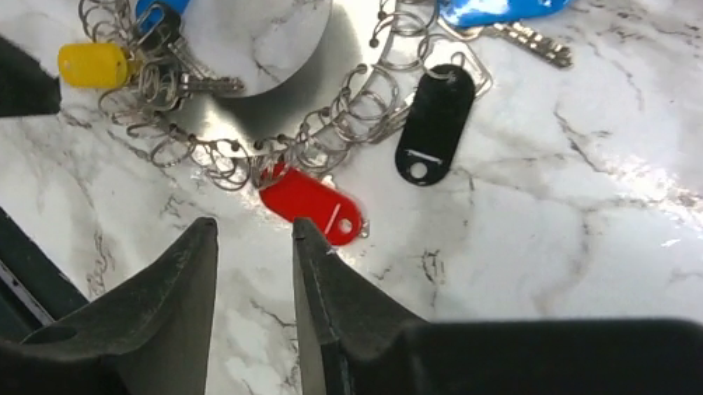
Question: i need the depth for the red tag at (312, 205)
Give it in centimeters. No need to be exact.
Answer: About 23 centimeters.

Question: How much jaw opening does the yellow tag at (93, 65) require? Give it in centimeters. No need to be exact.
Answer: About 2 centimeters.

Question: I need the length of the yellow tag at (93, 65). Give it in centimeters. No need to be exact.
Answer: About 4 centimeters.

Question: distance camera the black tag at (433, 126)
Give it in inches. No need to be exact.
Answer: About 8 inches.

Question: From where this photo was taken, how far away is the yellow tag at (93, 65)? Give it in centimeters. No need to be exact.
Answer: About 26 centimeters.

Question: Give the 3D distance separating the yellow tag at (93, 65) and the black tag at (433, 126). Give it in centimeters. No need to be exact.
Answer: About 16 centimeters.

